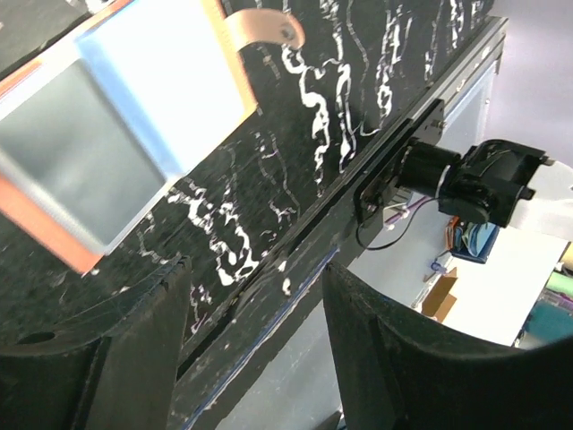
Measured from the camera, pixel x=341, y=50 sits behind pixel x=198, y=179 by 67 millimeters.
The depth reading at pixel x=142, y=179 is 219 millimeters.
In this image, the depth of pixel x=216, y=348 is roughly 371 millimeters.
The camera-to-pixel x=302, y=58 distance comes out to 301 millimeters.
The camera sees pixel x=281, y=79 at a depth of 292 millimeters.
